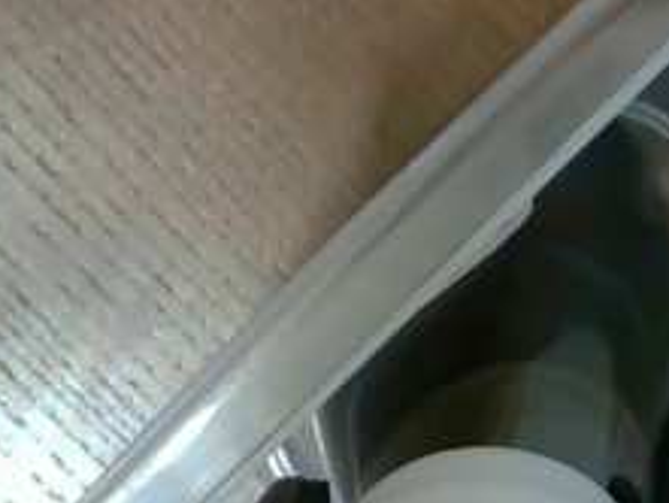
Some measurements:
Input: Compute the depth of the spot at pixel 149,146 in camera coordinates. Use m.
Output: 0.182 metres.
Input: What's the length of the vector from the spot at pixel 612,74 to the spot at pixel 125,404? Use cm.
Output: 11.0 centimetres.
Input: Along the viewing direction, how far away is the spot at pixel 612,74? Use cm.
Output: 16.8 centimetres.
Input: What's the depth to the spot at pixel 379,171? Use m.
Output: 0.180 metres.
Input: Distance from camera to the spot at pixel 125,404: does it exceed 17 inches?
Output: No.
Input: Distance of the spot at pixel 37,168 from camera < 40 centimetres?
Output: Yes.
